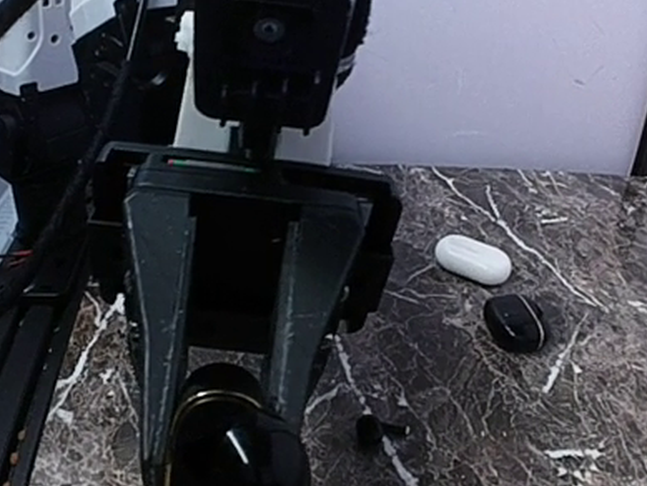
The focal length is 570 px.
pixel 609,242 distance to camera (cm) ... 55.2
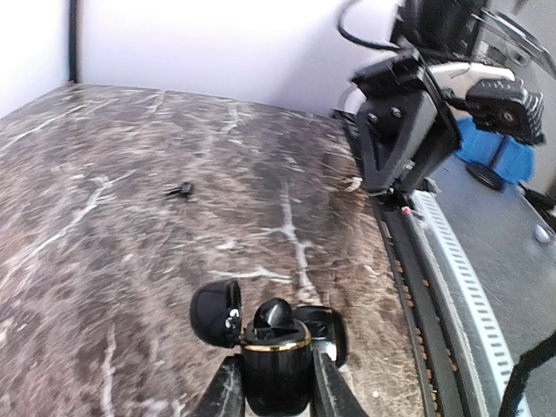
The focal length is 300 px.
pixel 64,116 distance to camera (cm) ... 44.6
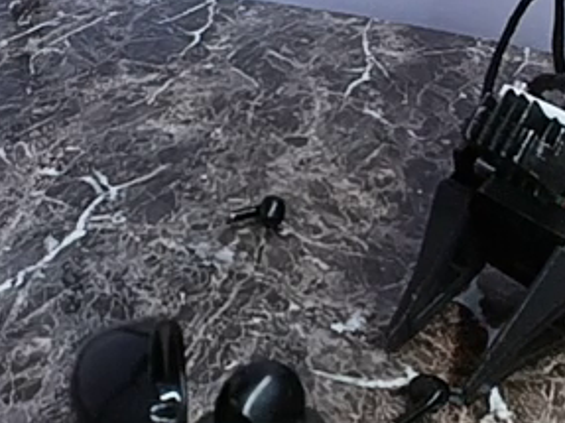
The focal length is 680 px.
pixel 504,195 distance to camera (cm) ... 29.5
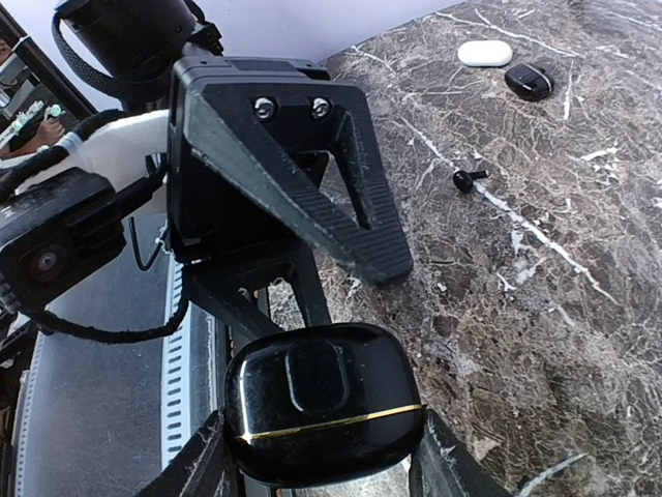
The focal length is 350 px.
pixel 283,67 distance to camera (cm) ... 12.4
